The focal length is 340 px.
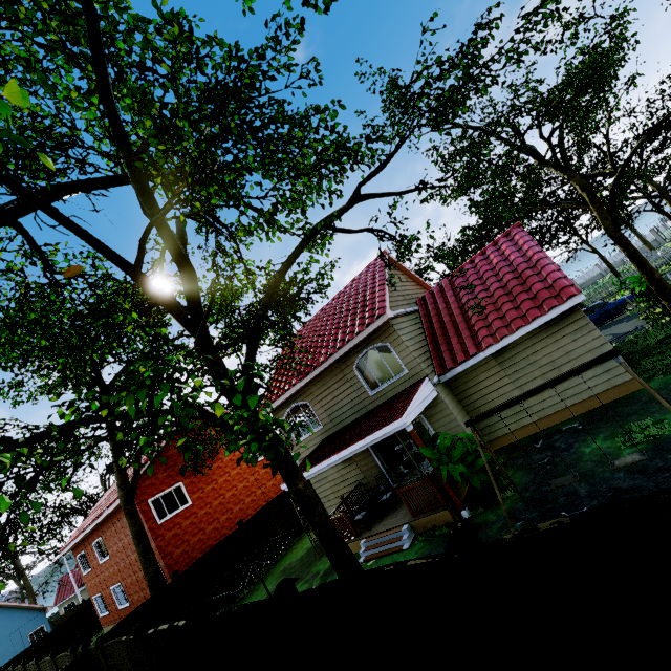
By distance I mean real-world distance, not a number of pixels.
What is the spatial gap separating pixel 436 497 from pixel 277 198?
29.4ft

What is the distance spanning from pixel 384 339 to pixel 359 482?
6.50 metres

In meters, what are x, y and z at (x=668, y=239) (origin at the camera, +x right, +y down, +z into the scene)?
(42.66, -12.30, 43.00)

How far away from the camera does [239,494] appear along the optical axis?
21797 mm

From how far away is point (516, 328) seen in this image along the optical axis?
10.9 meters

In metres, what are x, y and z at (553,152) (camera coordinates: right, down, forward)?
(9.03, -7.59, 13.92)

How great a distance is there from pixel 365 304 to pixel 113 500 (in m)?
16.7

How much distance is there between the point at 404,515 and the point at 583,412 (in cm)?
665

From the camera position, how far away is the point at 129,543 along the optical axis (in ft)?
62.4

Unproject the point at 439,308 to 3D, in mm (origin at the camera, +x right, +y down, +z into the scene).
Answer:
(4564, -1170, 14680)

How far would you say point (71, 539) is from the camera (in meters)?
22.1

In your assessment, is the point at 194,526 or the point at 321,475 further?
the point at 194,526

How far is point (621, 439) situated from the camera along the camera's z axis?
317 inches

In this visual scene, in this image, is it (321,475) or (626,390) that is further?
(321,475)

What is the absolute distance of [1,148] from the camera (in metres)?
2.45

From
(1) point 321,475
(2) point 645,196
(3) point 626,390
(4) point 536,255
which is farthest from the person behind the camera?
(2) point 645,196

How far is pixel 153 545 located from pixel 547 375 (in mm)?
20134

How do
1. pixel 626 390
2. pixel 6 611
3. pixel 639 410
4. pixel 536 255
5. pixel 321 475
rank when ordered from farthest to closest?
pixel 6 611 → pixel 321 475 → pixel 536 255 → pixel 626 390 → pixel 639 410

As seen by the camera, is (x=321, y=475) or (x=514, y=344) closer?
(x=514, y=344)

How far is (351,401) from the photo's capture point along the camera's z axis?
14.2 metres

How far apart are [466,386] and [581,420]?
3586 millimetres

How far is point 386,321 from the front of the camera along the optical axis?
12602 millimetres

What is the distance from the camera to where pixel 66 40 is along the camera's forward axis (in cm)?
668
